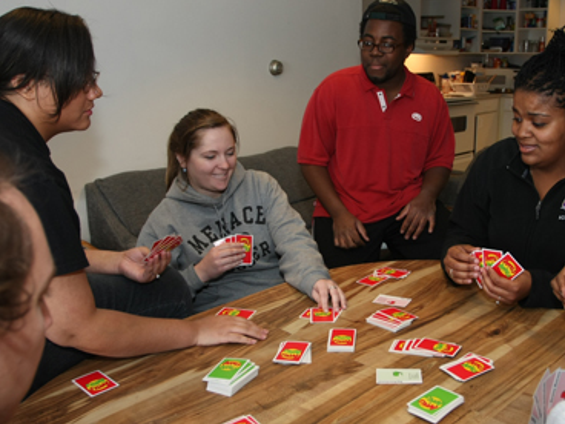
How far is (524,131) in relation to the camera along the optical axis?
1922 mm

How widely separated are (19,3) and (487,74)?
7.21m

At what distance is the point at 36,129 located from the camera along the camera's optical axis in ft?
5.51

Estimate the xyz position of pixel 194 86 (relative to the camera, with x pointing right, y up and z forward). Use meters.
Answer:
(-0.56, 0.82, 3.91)

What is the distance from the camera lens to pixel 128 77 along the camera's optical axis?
361cm

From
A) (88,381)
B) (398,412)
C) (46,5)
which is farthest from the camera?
(46,5)

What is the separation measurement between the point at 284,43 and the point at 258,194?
212 cm

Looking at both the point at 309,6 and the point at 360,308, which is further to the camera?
the point at 309,6

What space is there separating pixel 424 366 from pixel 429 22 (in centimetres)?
726

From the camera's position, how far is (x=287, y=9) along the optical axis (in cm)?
432

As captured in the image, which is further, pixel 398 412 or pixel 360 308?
pixel 360 308

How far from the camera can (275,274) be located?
8.24 ft

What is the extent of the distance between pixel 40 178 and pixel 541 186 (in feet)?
5.21

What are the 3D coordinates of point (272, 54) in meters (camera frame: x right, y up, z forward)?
(-0.06, 1.15, 4.29)

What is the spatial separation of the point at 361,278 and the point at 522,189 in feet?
2.22

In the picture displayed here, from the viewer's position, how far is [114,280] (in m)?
2.07

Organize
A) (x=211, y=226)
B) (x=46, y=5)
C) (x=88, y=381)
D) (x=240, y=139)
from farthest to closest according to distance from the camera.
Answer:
(x=240, y=139) > (x=46, y=5) > (x=211, y=226) > (x=88, y=381)

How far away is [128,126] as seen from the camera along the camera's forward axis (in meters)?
3.68

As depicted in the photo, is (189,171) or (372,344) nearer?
(372,344)

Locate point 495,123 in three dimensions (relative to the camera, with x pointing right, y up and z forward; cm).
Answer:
(310, 129, 807)

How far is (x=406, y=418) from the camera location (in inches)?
48.2

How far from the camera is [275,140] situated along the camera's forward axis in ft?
14.6

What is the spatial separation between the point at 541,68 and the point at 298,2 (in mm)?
2794
